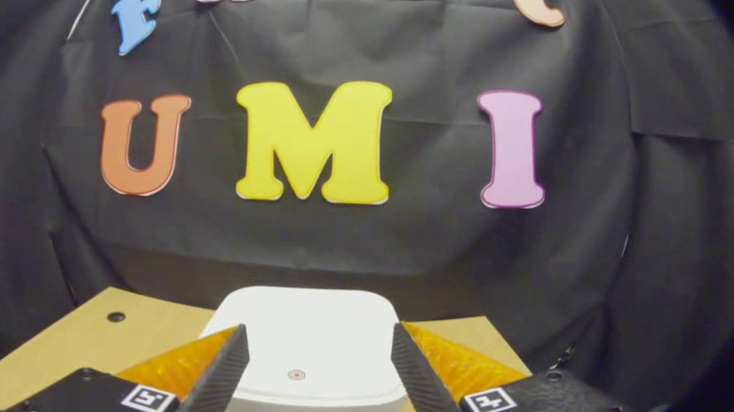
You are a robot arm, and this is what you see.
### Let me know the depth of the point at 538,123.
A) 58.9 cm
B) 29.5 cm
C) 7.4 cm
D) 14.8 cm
A

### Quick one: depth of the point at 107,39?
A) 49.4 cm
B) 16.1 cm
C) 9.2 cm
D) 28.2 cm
A

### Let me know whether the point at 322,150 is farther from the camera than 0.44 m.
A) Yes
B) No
A

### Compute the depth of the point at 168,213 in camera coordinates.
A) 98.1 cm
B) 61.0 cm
B

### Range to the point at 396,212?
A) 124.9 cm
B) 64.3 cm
B

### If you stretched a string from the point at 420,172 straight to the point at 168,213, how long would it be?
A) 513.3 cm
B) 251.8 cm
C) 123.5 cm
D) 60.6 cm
D

